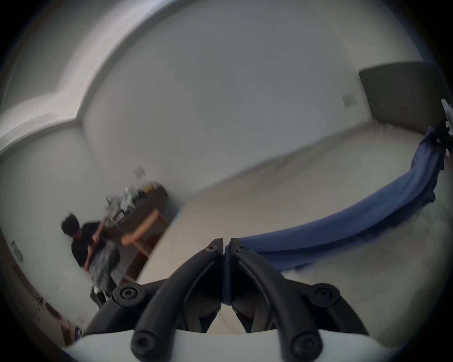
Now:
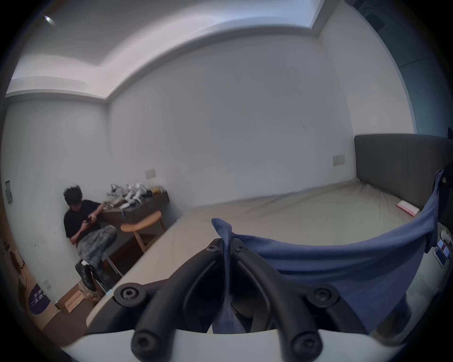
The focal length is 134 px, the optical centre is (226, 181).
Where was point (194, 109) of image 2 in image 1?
[160, 83]
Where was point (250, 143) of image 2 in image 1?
[237, 99]
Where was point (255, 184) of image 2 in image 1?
[257, 147]
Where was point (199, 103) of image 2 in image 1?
[164, 75]
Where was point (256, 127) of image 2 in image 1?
[239, 79]
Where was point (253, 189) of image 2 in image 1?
[257, 153]
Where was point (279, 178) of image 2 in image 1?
[285, 132]
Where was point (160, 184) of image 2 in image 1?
[152, 179]
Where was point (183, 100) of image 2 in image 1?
[146, 80]
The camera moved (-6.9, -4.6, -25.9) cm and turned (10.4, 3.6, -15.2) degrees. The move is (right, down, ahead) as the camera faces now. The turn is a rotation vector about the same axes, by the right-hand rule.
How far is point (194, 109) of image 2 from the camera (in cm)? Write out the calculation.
Same point in image 1: (160, 83)
Lens distortion: too large to triangulate
Depth ≈ 123.6 cm
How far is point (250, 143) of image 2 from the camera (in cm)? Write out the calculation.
Same point in image 1: (237, 99)
Lens distortion: too large to triangulate
Depth ≈ 123.4 cm
